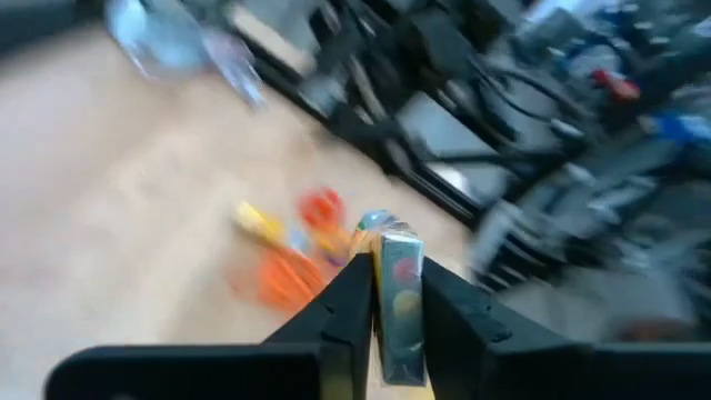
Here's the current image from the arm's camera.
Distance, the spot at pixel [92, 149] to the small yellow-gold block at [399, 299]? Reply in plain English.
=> The small yellow-gold block at [399, 299] lies at a distance from the spot at pixel [92, 149] of about 18.0 inches.
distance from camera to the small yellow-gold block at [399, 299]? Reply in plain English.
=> The distance from the camera to the small yellow-gold block at [399, 299] is 3.4 inches.
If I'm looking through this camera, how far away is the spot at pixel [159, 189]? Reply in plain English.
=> The range from the camera to the spot at pixel [159, 189] is 16.9 inches.
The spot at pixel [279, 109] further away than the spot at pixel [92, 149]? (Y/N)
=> Y.
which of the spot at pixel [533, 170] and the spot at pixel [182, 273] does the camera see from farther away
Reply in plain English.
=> For the spot at pixel [533, 170] versus the spot at pixel [182, 273], the deeper object is the spot at pixel [533, 170].
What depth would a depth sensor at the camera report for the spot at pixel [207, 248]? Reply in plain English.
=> From where the picture was taken, the spot at pixel [207, 248] is about 16.7 inches away.
